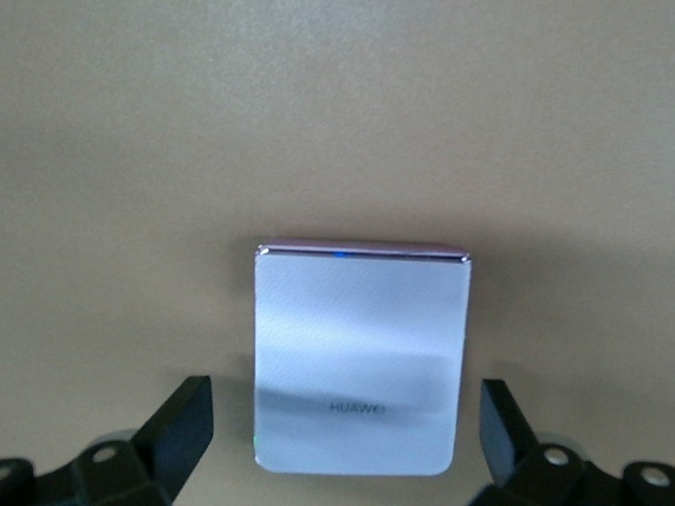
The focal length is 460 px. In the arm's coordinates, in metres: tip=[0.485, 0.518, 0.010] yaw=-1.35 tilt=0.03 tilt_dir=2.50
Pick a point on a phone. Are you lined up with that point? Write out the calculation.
Phone: at (357, 355)
Spot straight below the gripper: (351, 390)
Error right in the picture ≈ 0.003 m
Error up in the picture ≈ 0.017 m
Picture right, in the arm's axes = (cos(yaw), sin(yaw)) = (cos(-1.35), sin(-1.35)) = (0.219, -0.976)
Picture up, in the arm's axes = (-sin(yaw), cos(yaw)) = (0.976, 0.219)
Move = error right * picture right + error up * picture up = 0.003 * (0.219, -0.976) + 0.017 * (0.976, 0.219) = (0.017, 0.001) m
Target = tip + move = (0.485, 0.518) + (0.017, 0.001) = (0.502, 0.519) m
Length of the move = sqrt(0.017^2 + 0.001^2) = 0.017 m
Lined up (within 0.02 m)? 0.017 < 0.02, so yes
